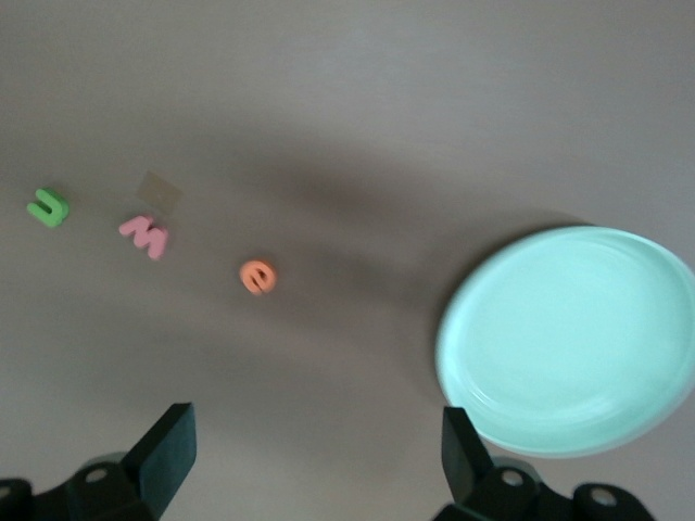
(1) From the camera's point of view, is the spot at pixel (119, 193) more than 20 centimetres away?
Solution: Yes.
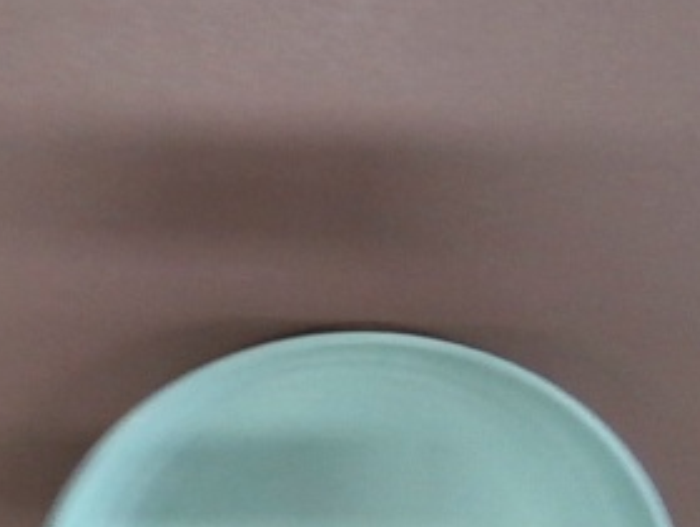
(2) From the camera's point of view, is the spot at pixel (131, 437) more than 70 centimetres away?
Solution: No.
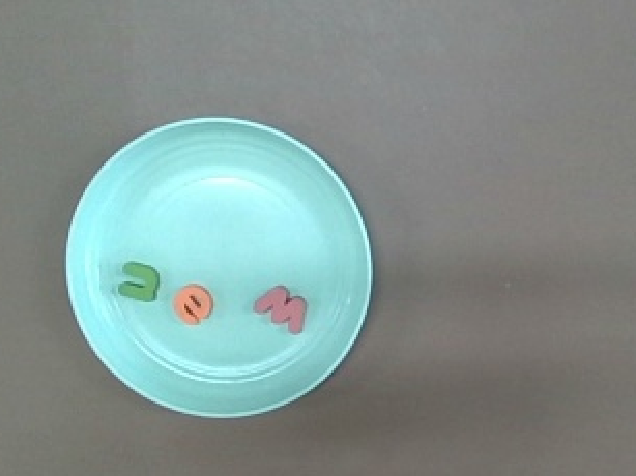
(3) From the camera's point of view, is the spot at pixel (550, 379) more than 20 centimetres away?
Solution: Yes.
